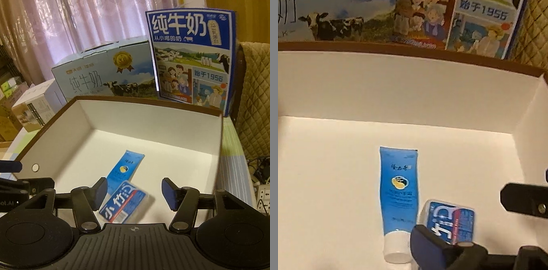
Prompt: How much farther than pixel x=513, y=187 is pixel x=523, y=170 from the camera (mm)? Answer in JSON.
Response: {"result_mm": 191}

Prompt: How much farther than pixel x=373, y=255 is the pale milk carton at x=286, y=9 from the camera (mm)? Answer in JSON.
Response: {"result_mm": 45}

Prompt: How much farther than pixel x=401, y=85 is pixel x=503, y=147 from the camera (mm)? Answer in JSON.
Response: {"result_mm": 56}

